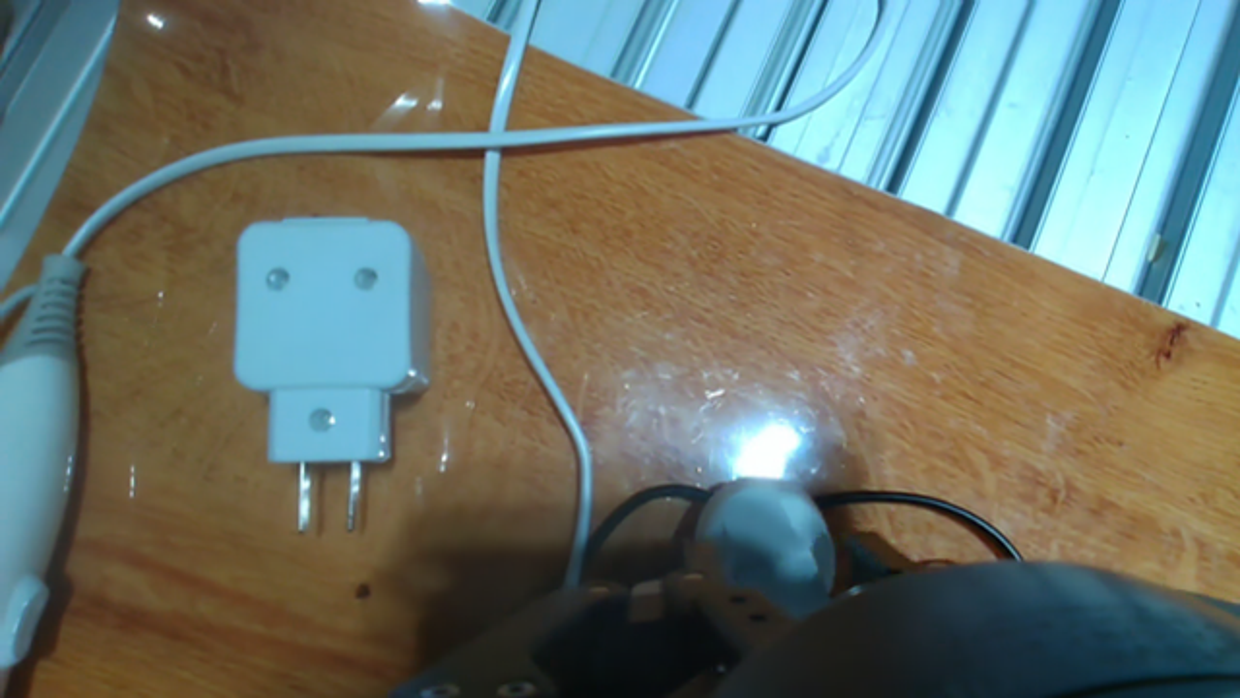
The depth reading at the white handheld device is 243 mm.
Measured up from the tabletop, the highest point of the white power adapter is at 46 mm.
